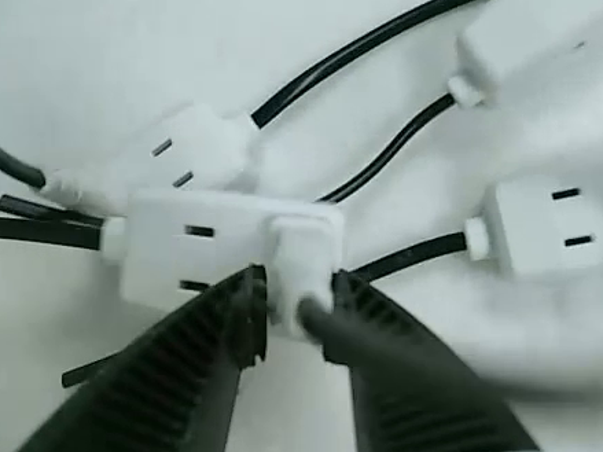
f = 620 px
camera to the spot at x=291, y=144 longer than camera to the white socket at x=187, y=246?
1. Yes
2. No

1

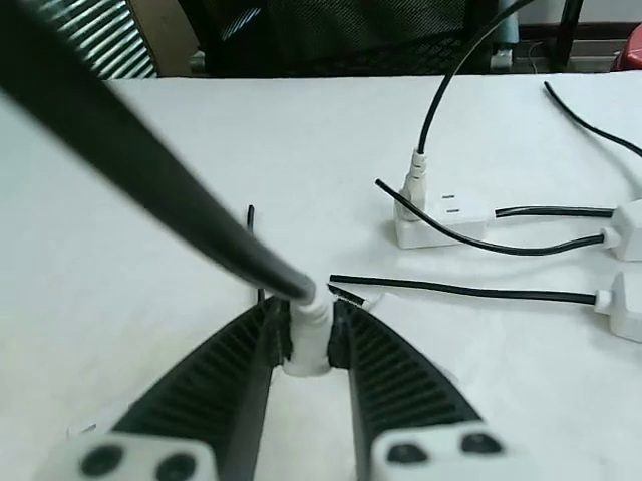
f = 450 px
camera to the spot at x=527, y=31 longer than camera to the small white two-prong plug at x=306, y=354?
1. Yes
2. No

1

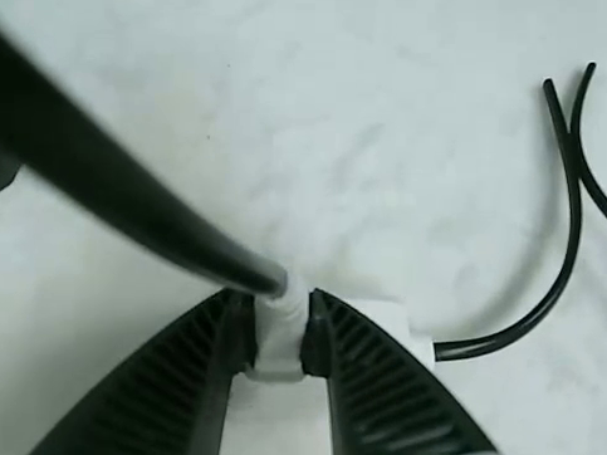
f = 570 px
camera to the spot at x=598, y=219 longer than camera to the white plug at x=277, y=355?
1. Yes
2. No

1

